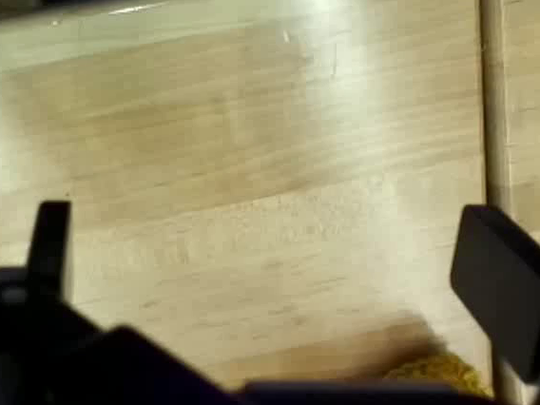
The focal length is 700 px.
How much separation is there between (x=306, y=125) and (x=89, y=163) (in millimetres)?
100

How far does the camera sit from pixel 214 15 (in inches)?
11.70

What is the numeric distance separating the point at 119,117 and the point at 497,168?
0.597ft

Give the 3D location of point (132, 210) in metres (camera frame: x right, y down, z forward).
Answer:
(-0.063, 0.004, 0.316)

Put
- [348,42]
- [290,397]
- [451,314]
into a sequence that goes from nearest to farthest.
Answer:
[290,397] → [348,42] → [451,314]

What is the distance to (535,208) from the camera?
0.367m

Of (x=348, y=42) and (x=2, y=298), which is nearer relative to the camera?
(x=2, y=298)

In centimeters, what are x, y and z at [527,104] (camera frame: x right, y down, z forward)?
(11.6, -4.6, 34.7)

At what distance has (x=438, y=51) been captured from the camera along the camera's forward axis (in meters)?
0.328

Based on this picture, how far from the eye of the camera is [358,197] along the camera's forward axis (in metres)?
0.343

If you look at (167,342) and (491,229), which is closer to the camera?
(491,229)

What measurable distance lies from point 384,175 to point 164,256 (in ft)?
0.360

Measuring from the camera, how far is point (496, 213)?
16.2cm

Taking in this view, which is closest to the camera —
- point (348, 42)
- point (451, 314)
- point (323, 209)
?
point (348, 42)

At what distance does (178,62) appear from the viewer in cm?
30.0

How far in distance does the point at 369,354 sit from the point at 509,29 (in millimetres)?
168

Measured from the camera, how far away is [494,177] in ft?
1.177

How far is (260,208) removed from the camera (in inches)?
13.07

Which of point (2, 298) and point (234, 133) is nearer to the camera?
point (2, 298)

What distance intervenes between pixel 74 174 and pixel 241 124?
78 mm

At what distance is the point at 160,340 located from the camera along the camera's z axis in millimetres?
339

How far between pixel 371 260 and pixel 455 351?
0.070m

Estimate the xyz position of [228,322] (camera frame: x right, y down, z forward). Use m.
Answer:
(-0.021, 0.058, 0.346)
